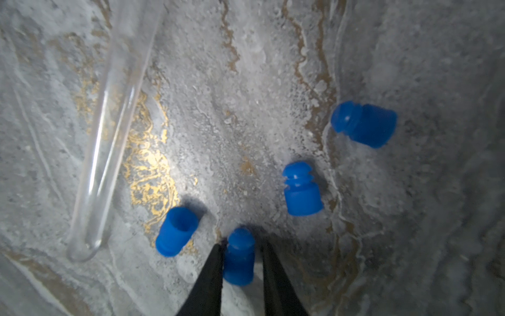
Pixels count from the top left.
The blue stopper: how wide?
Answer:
15 millimeters
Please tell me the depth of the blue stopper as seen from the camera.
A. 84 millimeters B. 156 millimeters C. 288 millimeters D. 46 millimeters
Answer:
A.
